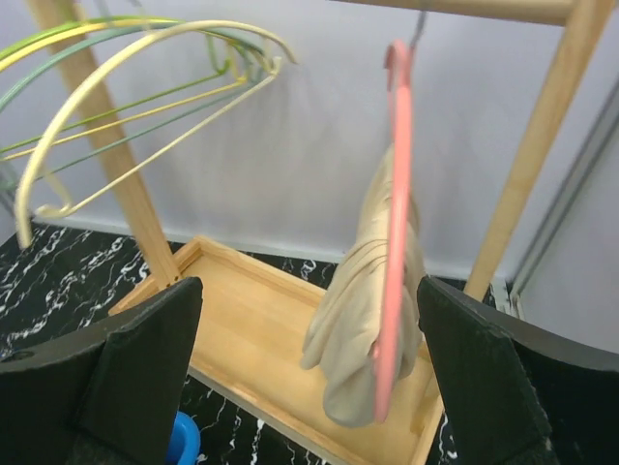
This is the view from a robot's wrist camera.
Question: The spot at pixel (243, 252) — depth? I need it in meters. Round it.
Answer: Close to 0.85 m.

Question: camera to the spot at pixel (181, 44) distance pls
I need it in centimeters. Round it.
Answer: 59 cm or so.

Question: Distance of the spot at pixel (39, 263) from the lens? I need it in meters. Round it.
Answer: Its depth is about 0.83 m.

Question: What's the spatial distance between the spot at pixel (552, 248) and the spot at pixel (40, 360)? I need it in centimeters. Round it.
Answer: 77 cm or so.

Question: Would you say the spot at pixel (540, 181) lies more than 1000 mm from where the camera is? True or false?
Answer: false

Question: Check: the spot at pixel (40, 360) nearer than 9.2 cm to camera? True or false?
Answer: true

